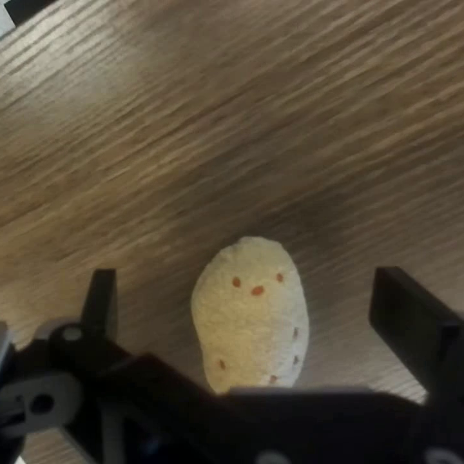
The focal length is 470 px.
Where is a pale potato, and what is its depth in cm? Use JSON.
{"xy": [251, 322], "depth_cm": 15.9}
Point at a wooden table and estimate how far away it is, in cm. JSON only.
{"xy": [14, 212], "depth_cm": 19.2}
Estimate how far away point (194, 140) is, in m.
0.18
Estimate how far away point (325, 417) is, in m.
0.09
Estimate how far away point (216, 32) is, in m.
0.17
